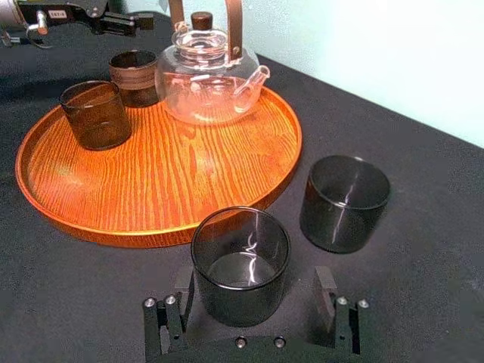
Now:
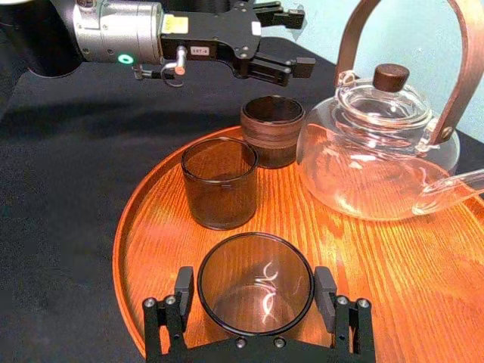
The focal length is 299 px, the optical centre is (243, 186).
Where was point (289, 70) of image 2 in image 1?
[133, 23]
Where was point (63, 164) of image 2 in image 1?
out of view
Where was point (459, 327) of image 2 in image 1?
[261, 167]
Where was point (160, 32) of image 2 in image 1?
[17, 0]
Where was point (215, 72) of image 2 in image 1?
[90, 44]
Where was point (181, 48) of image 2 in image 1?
[39, 12]
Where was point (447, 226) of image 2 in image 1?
[264, 120]
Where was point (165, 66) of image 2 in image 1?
[29, 28]
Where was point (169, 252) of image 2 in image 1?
[65, 169]
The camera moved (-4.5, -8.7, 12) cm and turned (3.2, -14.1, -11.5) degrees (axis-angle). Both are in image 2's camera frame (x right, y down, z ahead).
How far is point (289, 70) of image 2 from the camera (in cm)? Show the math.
In image 1: (133, 23)
Lens distortion: small
Without the rotation = (133, 23) rotated by (-3.2, 14.1, 11.5) degrees = (242, 40)
Parallax in x = 242 - 289 = -47 px
Pixels from centre = 242 - 243 = -1 px
Depth = (focal length * move right - pixels from centre * move ahead) / parallax = (299 * (-4.5) - (-1) * 12) / (-47) = (-1345.5 - (-12)) / (-47) = -1333.5 / (-47) = 28.4 cm
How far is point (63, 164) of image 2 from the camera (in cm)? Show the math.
In image 1: out of view, so can't triangulate
Depth ~ 35.8 cm
